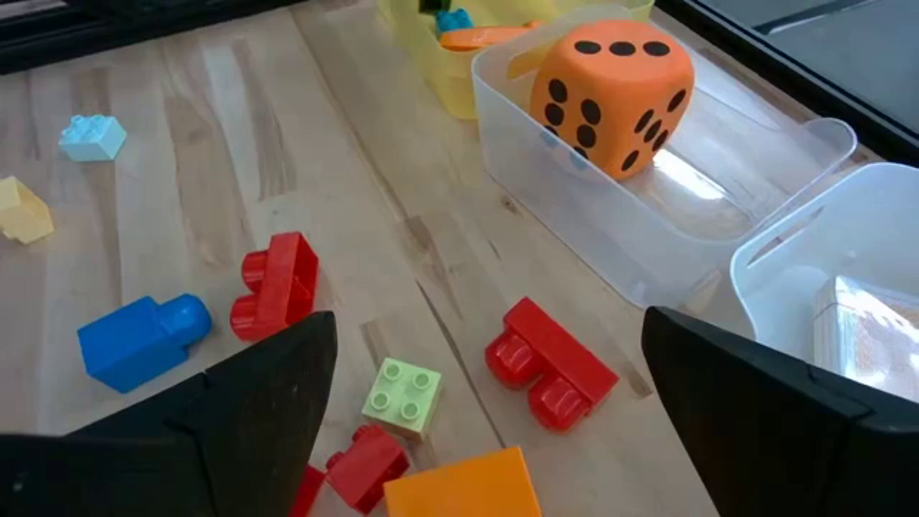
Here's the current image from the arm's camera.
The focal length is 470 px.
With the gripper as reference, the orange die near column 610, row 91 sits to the right.
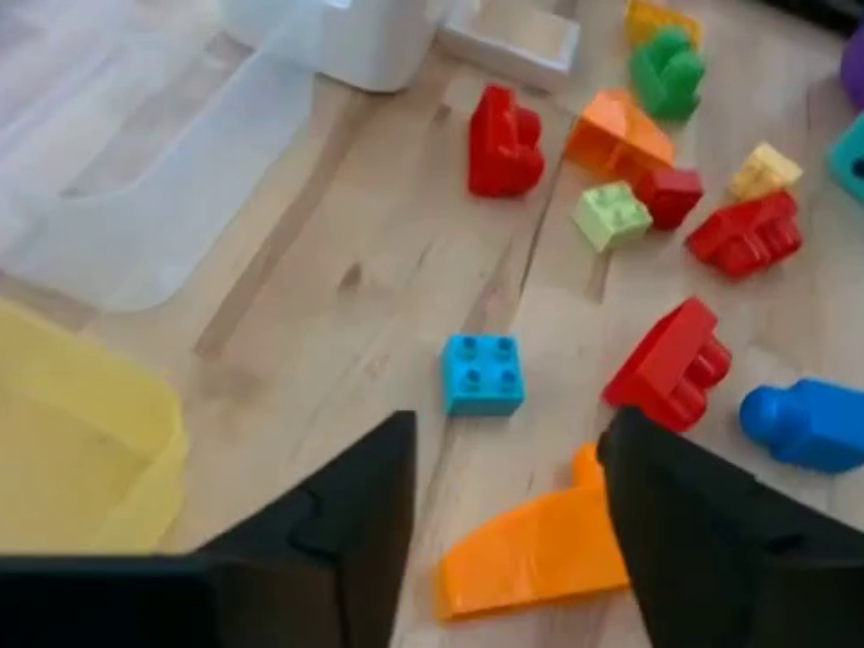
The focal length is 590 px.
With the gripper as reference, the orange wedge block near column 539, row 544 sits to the right.
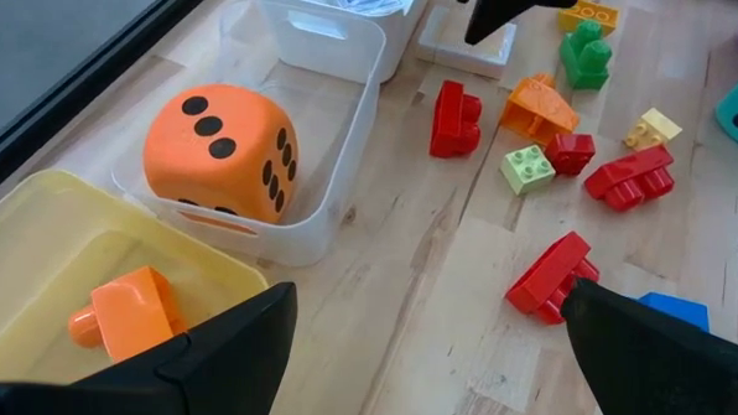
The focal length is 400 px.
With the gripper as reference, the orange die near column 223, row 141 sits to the left.
